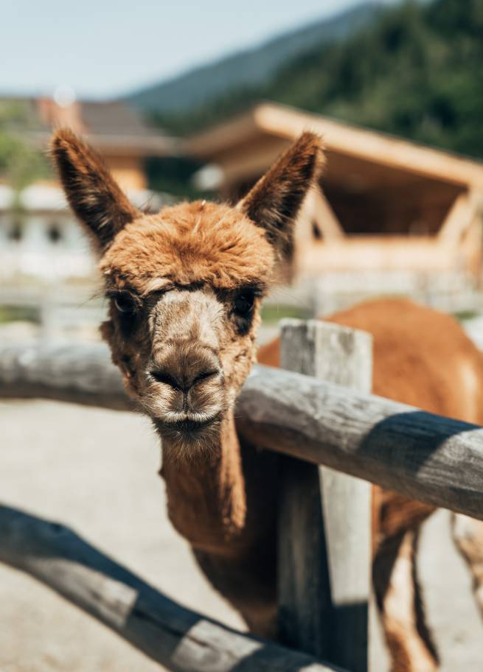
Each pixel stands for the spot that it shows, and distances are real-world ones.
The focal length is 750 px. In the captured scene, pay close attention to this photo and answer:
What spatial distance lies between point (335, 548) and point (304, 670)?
0.44 metres

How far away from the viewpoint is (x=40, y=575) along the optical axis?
3.21m

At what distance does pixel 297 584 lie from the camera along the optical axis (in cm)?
254

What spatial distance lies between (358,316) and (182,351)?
6.54ft

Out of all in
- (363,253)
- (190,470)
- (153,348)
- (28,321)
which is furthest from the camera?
(363,253)

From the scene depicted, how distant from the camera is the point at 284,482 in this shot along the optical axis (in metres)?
2.68

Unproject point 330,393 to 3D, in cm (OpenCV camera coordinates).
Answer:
(29, 18, 240)

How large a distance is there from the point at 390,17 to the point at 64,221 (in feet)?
119

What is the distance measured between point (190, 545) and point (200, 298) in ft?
4.02

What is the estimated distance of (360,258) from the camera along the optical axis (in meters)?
19.4

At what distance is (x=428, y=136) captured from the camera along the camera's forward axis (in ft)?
129

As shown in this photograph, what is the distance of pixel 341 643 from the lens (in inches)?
100

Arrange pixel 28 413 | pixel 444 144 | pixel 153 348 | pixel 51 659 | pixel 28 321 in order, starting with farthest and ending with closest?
pixel 444 144, pixel 28 321, pixel 28 413, pixel 51 659, pixel 153 348

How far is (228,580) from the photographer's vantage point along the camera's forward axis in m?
2.85

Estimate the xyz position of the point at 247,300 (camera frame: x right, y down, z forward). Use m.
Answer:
(0.02, -0.11, 2.38)

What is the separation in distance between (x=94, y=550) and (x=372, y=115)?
4383 centimetres

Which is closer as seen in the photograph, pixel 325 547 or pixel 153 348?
pixel 153 348

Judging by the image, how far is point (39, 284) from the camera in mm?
21156

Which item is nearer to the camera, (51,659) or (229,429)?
(229,429)

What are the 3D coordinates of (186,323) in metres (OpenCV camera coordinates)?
(-0.16, -0.03, 2.14)

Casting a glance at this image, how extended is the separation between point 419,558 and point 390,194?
811 inches

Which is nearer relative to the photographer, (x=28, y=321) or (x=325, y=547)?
(x=325, y=547)

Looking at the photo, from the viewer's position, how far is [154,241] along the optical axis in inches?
89.3
